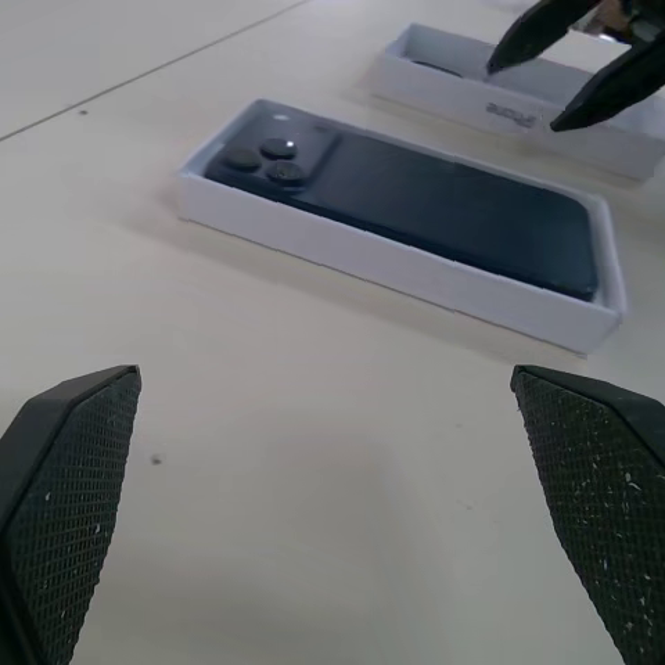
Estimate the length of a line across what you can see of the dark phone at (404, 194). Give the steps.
Real span ≈ 15.2 cm
Edge pixels: (230, 139), (592, 254)
Apparent span = √((592 - 230)² + (254 - 139)²) = 380 px
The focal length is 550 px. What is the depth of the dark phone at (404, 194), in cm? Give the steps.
Depth = focal length × real span / apparent span = 550 × 15.2 / 380 = 22.0 cm
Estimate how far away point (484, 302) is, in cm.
20.2
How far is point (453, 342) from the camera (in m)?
0.199
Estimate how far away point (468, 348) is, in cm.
19.9
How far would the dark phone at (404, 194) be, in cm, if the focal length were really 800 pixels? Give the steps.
Depth = focal length × real span / apparent span = 800 × 15.2 / 380 = 32.0 cm
